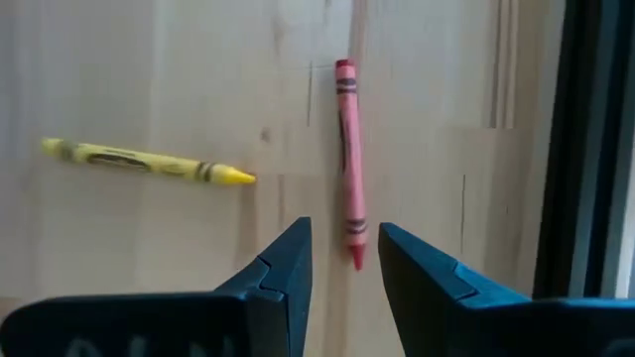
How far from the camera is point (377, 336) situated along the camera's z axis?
0.513 feet

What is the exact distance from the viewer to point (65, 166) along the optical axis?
15.3 centimetres

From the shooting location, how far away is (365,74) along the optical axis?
0.151 meters

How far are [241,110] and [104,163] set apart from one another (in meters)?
0.070

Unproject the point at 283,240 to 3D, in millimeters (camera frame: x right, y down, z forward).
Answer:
(-10, 16, 86)

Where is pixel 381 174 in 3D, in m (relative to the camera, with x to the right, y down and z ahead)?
(0.028, -0.002, 0.153)

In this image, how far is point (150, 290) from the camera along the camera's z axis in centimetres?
15.6

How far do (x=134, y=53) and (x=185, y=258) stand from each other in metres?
0.100

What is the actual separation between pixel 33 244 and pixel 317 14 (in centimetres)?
17.5

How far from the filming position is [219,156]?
0.153m

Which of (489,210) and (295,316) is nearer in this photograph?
(295,316)

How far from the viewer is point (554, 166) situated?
0.148 metres

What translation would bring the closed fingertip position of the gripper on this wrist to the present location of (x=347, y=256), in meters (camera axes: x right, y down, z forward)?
(0.002, 0.018, 0.045)

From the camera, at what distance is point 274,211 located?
154mm

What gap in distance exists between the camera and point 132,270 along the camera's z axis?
0.155 meters

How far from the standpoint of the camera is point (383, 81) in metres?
0.151

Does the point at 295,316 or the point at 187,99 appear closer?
the point at 295,316

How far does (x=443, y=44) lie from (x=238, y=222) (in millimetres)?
128

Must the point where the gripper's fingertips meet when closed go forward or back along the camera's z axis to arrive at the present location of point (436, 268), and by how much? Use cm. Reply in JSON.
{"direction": "back", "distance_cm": 3.6}

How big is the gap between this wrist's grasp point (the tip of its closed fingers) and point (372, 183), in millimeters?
48

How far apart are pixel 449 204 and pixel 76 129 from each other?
18.1cm

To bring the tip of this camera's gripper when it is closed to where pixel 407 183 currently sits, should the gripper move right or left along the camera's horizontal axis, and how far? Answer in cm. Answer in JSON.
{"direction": "right", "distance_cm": 3.0}

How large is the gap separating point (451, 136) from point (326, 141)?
2.32 inches

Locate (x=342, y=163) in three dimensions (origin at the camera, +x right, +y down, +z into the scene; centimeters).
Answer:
(1.0, -0.8, 15.2)
